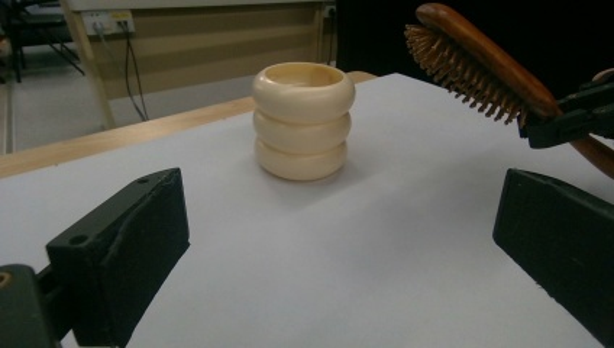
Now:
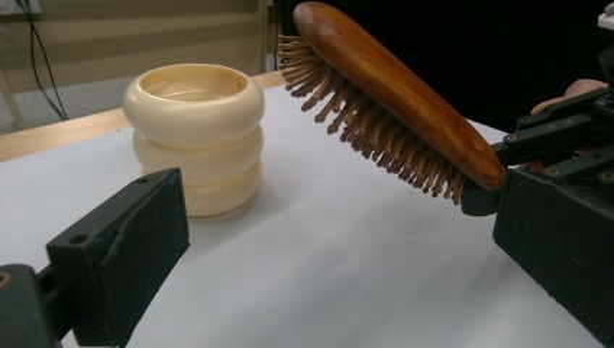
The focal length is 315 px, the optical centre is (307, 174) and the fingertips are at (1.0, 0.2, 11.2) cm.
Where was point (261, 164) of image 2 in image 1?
[346, 145]
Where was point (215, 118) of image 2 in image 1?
[323, 100]
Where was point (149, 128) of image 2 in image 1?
[273, 107]
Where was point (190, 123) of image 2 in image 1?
[304, 104]
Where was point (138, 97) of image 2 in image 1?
[263, 85]
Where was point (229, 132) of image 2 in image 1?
[332, 112]
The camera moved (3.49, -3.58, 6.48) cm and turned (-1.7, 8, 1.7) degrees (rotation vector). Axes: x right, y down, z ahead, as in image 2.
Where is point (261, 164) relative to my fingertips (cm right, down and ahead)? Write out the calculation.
Match in image 1: (346, 145)
Lens distortion: small
Corrected for the turn = (346, 145) rotated by (1.7, -8, -1.7) degrees = (301, 135)
Disparity in x = 301 - 261 = 40 px
Pixels from centre = 301 - 307 = -6 px
Depth = (focal length * move right - pixels from centre * move ahead) / disparity = (315 * 3.49 - (-6) * 6.48) / 40 = (1099.35 - (-38.88)) / 40 = 1138.23 / 40 = 28.5 cm
Right of the camera = (x - centre x) * depth / focal length = (261 - 307) * 28.5 / 315 = -4.2 cm
Down from the camera = (y - centre y) * depth / focal length = (164 - 174) * 28.5 / 315 = -0.9 cm
From the fingertips = (right, down, depth) - fingertips = (-4.2, -0.9, 28.5) - (1.0, 0.2, 11.2) = (-5.2, -1.1, 17.3) cm
Is that point where the fingertips would close? no
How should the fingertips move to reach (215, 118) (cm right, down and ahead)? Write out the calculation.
Match in image 1: (323, 100)
Lens distortion: small
Corrected for the turn = (323, 100) rotated by (1.7, -8, -1.7) degrees = (277, 90)
Disparity in x = 277 - 215 = 62 px
Pixels from centre = 277 - 307 = -30 px
Depth = (focal length * move right - pixels from centre * move ahead) / disparity = (315 * 3.49 - (-30) * 6.48) / 62 = (1099.35 - (-194.4)) / 62 = 1293.75 / 62 = 20.9 cm
Right of the camera = (x - centre x) * depth / focal length = (215 - 307) * 20.9 / 315 = -6.1 cm
Down from the camera = (y - centre y) * depth / focal length = (118 - 174) * 20.9 / 315 = -3.7 cm
From the fingertips = (right, down, depth) - fingertips = (-6.1, -3.7, 20.9) - (1.0, 0.2, 11.2) = (-7.1, -3.9, 9.7) cm
Is that point where the fingertips would close? no
